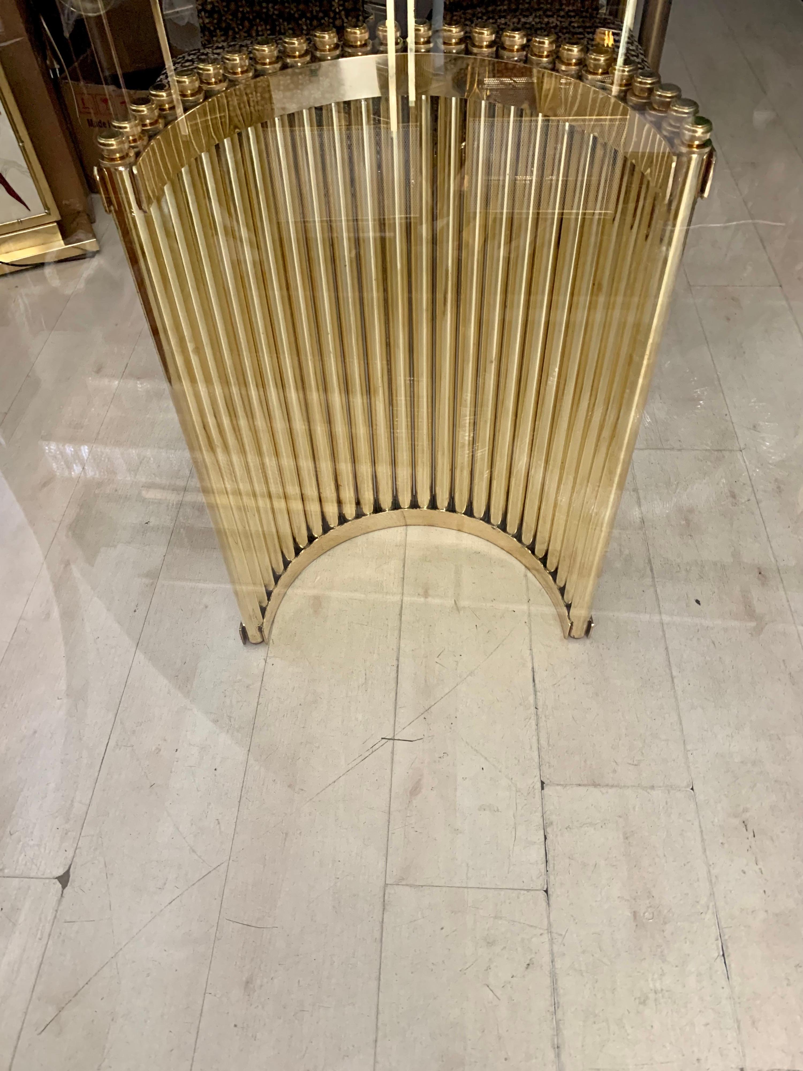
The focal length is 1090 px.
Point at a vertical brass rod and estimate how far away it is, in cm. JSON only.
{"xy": [640, 370], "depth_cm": 124.0}
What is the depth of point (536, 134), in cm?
119.7
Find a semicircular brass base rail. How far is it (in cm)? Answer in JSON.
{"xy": [417, 522], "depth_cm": 171.5}
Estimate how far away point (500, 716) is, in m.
1.493
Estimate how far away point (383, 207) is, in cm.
129.7
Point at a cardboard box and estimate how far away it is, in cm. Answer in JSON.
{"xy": [90, 116], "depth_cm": 216.7}
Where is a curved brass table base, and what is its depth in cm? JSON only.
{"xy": [409, 306], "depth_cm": 140.7}
